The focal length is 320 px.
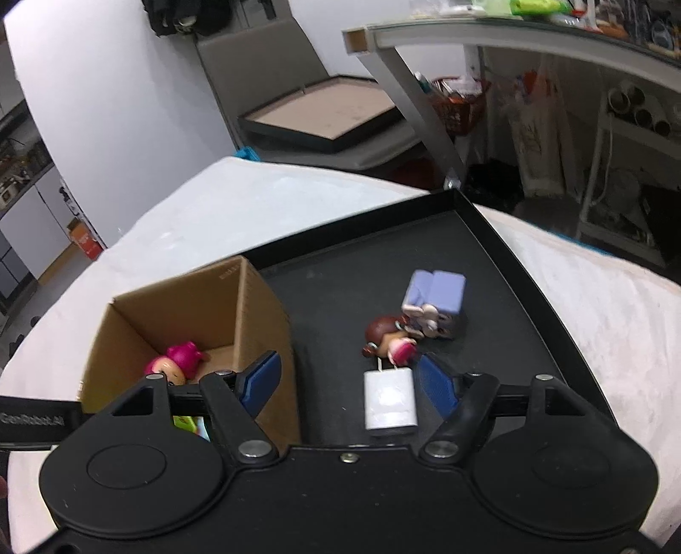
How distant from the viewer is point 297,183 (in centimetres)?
49.0

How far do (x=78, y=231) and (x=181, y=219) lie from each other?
1.707 meters

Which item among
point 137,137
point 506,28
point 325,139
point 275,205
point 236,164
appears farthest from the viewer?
point 137,137

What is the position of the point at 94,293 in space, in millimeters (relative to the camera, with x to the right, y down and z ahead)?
(-472, 26, 449)

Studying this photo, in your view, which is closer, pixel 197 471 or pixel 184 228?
pixel 197 471

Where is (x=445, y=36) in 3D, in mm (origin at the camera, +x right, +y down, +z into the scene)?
(105, -263, 258)

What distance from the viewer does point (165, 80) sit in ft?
3.663

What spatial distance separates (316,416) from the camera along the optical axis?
0.227 m

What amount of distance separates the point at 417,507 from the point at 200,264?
431mm

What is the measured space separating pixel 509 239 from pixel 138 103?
5.225 feet

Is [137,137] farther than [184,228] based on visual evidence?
Yes

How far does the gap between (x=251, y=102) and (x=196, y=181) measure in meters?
0.284

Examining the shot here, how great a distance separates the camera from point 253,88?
0.732 metres

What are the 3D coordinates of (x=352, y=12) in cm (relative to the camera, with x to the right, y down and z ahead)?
(0.9, -76.3, 67.1)

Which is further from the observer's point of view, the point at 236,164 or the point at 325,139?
the point at 236,164

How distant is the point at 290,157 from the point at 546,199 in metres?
0.579

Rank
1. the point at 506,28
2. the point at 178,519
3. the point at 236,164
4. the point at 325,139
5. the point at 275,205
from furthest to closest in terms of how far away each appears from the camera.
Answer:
the point at 236,164 → the point at 325,139 → the point at 275,205 → the point at 506,28 → the point at 178,519

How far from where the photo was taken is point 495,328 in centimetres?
24.4

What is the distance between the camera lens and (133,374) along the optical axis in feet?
0.744

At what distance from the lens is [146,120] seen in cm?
114.0

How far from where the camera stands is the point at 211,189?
0.580 meters

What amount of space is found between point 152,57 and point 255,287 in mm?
1575

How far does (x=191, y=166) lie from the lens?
1.417 meters
